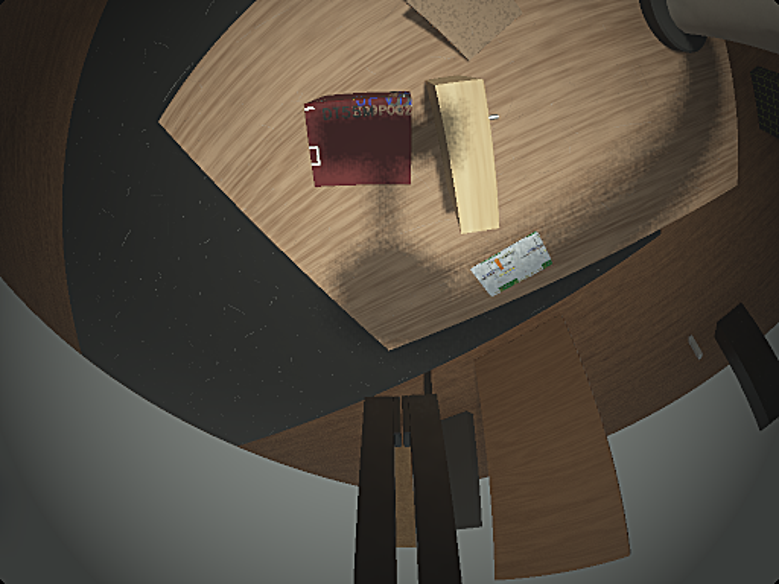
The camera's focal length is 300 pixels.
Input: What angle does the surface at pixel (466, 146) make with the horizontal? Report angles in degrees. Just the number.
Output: 0
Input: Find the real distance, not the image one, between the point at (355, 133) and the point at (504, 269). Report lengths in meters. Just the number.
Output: 0.225
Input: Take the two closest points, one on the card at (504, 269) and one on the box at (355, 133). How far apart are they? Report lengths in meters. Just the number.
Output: 0.138
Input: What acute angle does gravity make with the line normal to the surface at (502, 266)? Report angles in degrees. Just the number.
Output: 0
